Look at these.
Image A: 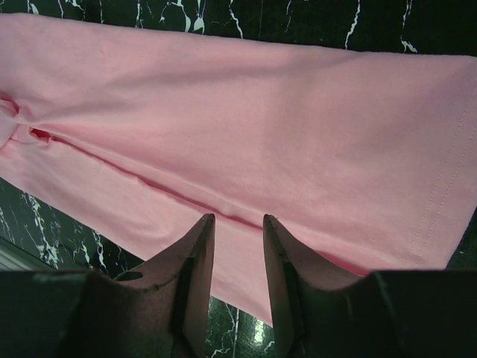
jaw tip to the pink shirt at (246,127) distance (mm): 88
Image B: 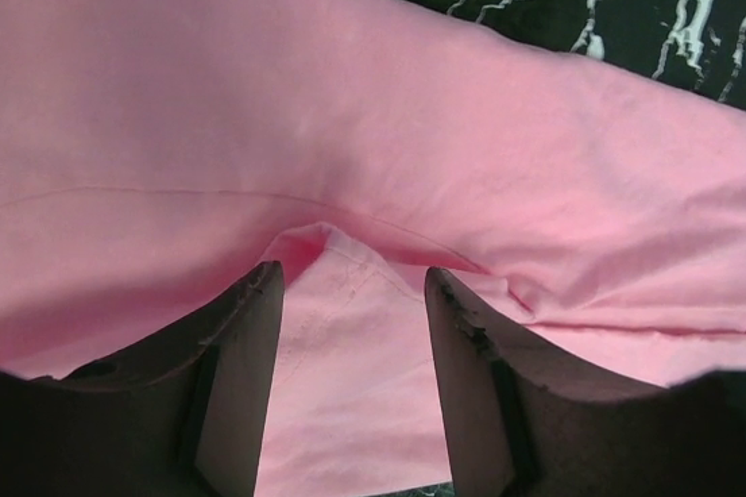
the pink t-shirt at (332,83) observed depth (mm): 163
